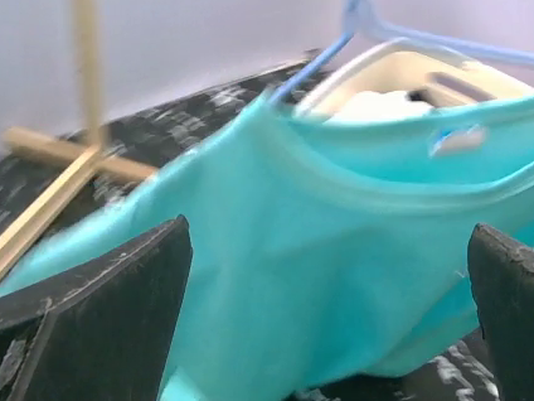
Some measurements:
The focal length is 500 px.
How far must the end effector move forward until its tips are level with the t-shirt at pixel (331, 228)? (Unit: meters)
0.074 meters

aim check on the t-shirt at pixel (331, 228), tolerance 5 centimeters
No

